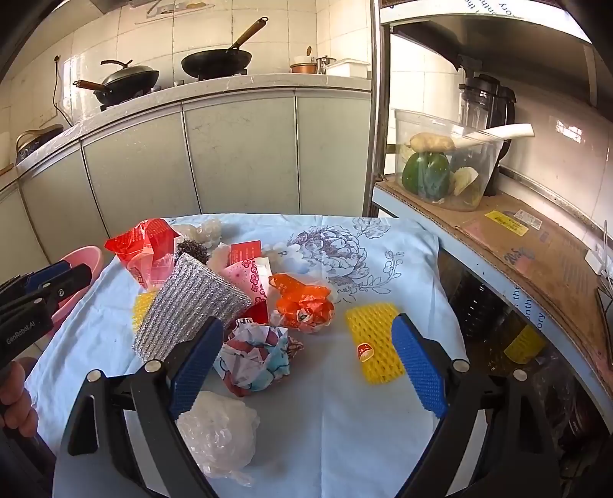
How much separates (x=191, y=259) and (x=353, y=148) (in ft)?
2.96

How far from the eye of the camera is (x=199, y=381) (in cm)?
7.8

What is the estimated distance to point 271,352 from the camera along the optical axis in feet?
0.54

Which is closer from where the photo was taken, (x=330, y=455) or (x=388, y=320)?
(x=330, y=455)

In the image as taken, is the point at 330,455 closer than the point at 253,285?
Yes

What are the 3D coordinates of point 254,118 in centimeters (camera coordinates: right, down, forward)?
(-18.0, -45.7, 70.0)

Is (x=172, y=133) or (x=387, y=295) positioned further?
(x=172, y=133)

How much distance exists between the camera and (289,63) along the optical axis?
1.05 meters

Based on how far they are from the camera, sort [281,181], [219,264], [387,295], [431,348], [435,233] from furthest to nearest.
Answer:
[281,181] → [435,233] → [219,264] → [387,295] → [431,348]

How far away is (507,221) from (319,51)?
1295mm

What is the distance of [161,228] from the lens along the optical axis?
23.4cm

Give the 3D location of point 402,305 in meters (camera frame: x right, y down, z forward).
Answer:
(0.105, 0.059, 0.243)

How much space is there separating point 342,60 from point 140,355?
1052 mm

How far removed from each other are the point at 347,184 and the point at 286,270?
2.671 feet

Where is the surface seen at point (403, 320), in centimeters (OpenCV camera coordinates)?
(4.6, 3.2, 10.2)

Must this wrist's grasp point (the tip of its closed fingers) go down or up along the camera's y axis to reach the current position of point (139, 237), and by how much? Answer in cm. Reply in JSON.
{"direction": "up", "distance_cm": 5.4}

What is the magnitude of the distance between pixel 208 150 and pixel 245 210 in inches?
10.85

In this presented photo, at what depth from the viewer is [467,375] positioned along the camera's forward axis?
6.0 cm

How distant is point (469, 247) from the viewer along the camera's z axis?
29.2 cm

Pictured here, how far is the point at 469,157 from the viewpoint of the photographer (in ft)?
1.01

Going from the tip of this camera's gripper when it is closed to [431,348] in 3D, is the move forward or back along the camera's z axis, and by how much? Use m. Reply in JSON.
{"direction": "back", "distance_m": 0.050}

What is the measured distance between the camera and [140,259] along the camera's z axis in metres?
0.22

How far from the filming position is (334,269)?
29.8cm

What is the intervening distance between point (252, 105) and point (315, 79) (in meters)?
0.25

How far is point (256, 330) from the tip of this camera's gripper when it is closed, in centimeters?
6.3

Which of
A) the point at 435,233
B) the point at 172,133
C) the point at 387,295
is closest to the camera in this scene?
the point at 387,295

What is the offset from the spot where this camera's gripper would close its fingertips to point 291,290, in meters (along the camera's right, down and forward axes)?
(-0.015, -0.005, 0.068)
